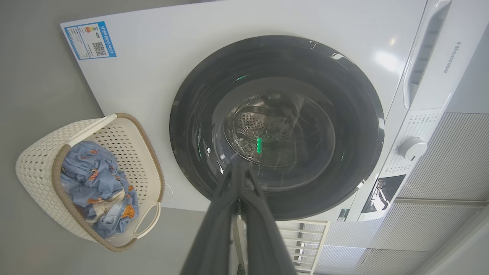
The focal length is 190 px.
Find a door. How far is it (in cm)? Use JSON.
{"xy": [190, 114], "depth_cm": 40.3}
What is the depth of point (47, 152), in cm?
29.5
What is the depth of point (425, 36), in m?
0.29
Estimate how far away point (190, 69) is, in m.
0.38
